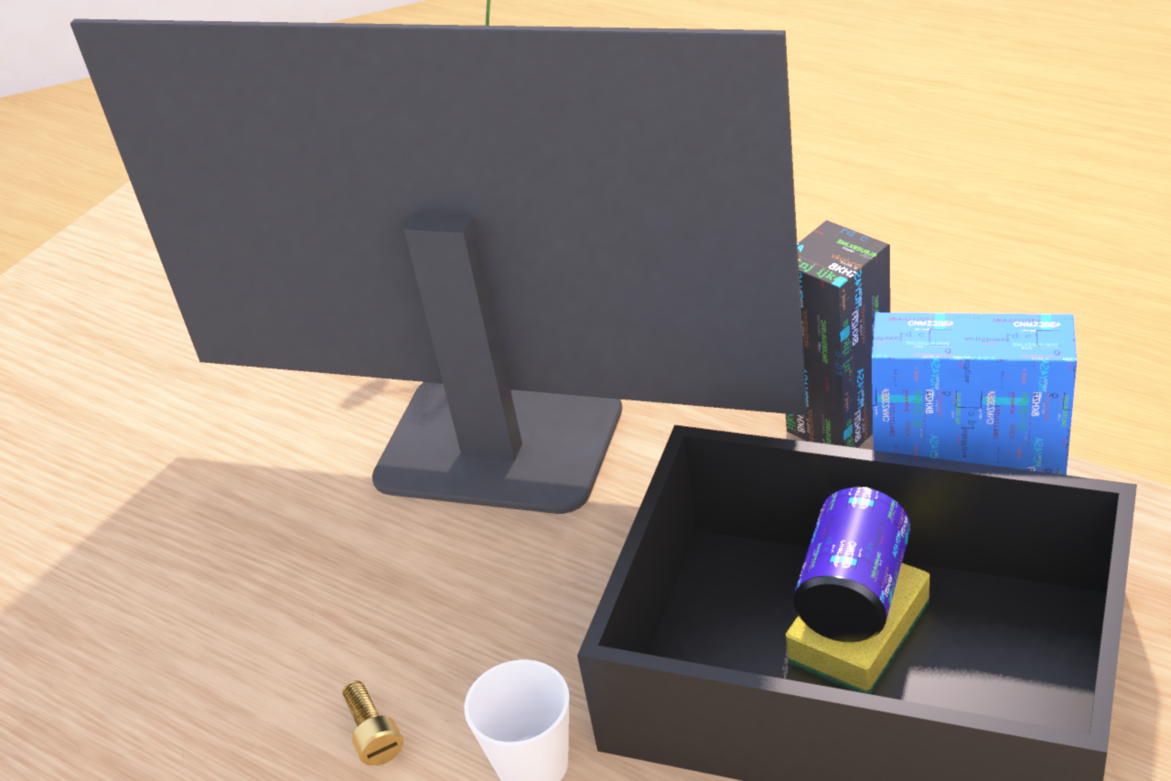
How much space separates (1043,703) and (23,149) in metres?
2.816

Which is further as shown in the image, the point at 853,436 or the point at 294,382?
the point at 294,382

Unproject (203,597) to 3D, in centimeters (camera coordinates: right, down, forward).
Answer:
(-35.1, 19.1, 143.9)

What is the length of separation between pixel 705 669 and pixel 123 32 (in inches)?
28.34

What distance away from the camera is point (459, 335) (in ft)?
4.639

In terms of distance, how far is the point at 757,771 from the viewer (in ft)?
3.928

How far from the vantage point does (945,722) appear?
42.71 inches

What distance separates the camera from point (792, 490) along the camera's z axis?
1.341 m

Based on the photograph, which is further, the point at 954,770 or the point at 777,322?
the point at 777,322

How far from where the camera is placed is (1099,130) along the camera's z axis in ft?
9.602

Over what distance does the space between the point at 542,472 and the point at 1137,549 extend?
0.538 metres

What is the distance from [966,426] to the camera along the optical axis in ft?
4.301

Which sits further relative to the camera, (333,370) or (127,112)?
(333,370)

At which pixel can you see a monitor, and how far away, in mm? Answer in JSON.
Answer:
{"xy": [473, 224], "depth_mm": 1352}

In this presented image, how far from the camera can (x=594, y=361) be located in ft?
4.682

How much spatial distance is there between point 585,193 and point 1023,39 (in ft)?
7.151

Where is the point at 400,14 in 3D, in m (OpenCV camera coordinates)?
(-0.434, -0.883, 3.670)

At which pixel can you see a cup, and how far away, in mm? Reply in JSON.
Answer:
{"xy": [520, 716], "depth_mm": 1255}

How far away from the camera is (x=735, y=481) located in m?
1.357
